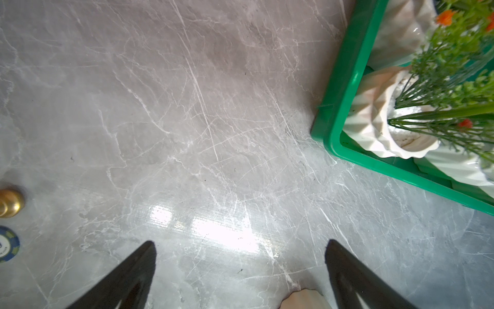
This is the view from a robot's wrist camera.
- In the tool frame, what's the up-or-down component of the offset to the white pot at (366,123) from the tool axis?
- Up 1.3 inches
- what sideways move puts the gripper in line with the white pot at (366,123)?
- Right 4.9 inches
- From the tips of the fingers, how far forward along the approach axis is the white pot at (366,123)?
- Approximately 4.1 inches
